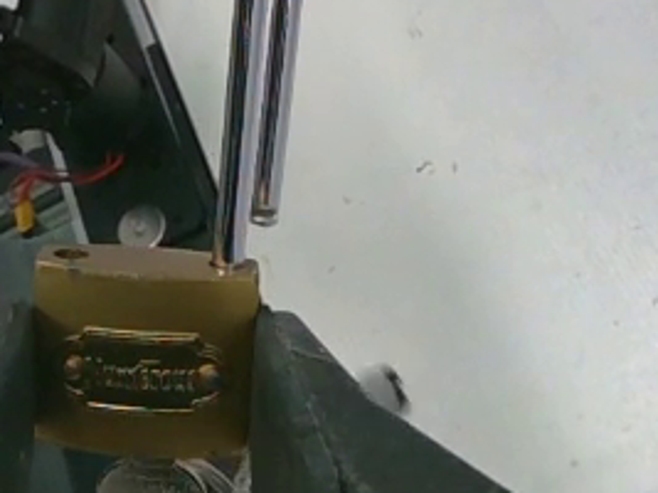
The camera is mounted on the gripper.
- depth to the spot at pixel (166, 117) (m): 0.631
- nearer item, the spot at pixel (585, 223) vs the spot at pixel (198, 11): spot at pixel (585, 223)
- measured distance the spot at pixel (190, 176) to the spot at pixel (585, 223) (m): 0.216
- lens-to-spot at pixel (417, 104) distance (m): 0.596
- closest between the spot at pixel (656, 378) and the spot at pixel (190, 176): spot at pixel (656, 378)
